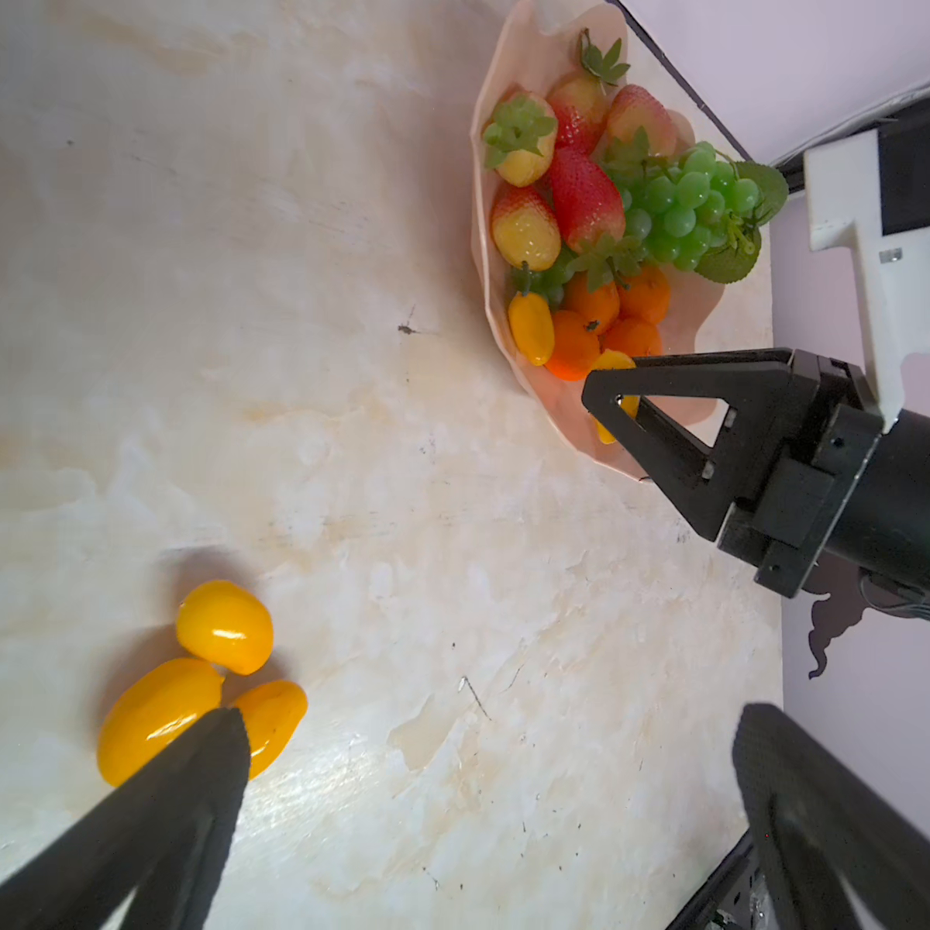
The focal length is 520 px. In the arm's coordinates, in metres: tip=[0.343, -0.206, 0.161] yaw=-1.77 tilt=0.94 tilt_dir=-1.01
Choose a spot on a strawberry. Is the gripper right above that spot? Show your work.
Strawberry: pixel (636, 111)
Where the gripper would land: (235, 631)
Error right in the image ≈ 0.174 m
Error up in the image ≈ 0.241 m
Image right, in the arm's axes = (cos(yaw), sin(yaw)) = (cos(-1.77), sin(-1.77)) = (-0.198, -0.980)
Image up, in the arm's axes = (-sin(yaw), cos(yaw)) = (0.980, -0.198)
Move = error right × image right + error up × image up = 0.174 × (-0.198, -0.980) + 0.241 × (0.980, -0.198) = (0.202, -0.218) m
Target = tip + move = (0.343, -0.206) + (0.202, -0.218) = (0.545, -0.424) m
Length of the move = √(0.202² + (-0.218)²) = 0.297 m
Lined up (within 0.02 m)? 0.297 ≥ 0.02, so no
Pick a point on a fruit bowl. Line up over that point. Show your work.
Fruit bowl: pixel (533, 63)
Where the gripper would land: (235, 631)
Error right in the image ≈ 0.124 m
Error up in the image ≈ 0.258 m
Image right, in the arm's axes = (cos(yaw), sin(yaw)) = (cos(-1.77), sin(-1.77)) = (-0.198, -0.980)
Image up, in the arm's axes = (-sin(yaw), cos(yaw)) = (0.980, -0.198)
Move = error right × image right + error up × image up = 0.124 × (-0.198, -0.980) + 0.258 × (0.980, -0.198) = (0.228, -0.173) m
Target = tip + move = (0.343, -0.206) + (0.228, -0.173) = (0.571, -0.379) m
Length of the move = √(0.228² + (-0.173)²) = 0.286 m
Lined up to begin with (within 0.02 m)? 0.286 ≥ 0.02, so no
